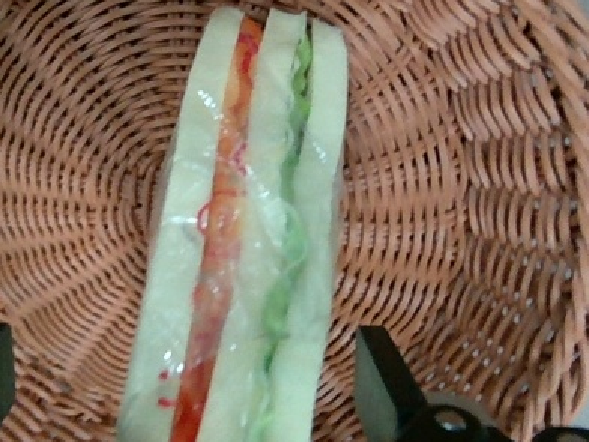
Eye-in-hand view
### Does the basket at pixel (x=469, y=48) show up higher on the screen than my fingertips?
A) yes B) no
A

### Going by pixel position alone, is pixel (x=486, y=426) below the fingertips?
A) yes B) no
A

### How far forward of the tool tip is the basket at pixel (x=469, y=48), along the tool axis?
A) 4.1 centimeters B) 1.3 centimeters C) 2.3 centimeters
A

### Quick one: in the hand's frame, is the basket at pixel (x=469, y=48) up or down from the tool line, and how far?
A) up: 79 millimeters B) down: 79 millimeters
A

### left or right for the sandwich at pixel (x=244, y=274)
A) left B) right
B

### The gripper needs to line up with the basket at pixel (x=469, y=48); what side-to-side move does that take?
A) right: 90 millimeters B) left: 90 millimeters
A

